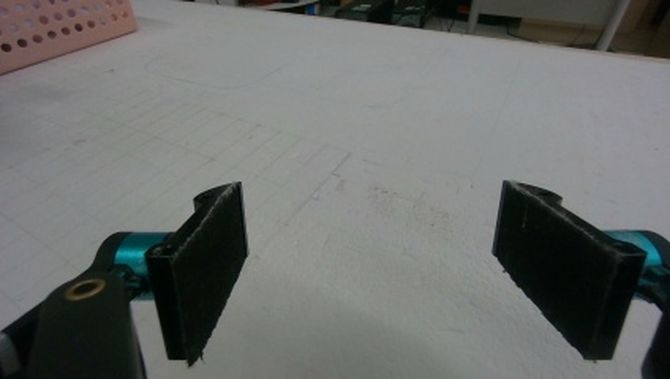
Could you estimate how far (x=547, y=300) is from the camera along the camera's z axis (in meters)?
0.079

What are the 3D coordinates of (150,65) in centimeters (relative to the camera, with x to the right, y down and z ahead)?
(-19.4, -13.1, 36.1)

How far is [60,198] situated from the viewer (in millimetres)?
201

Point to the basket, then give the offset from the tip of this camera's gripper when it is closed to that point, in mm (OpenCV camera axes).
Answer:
(62,27), offset (-311, -186, 267)

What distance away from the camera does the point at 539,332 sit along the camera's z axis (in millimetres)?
130

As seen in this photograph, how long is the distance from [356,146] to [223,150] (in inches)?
3.51

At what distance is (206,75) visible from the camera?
33.5 centimetres

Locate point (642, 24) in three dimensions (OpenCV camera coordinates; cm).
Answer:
(154.4, -82.7, 171.7)

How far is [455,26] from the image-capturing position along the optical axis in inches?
86.04

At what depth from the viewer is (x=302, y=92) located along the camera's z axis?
0.967 feet

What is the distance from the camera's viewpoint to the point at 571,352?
12.4 centimetres

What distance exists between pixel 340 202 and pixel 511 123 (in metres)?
0.145

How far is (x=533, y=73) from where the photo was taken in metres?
0.306

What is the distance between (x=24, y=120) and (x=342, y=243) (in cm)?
29.1

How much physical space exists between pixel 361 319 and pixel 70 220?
0.546 ft

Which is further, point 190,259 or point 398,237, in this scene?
point 398,237

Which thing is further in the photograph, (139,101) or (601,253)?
(139,101)
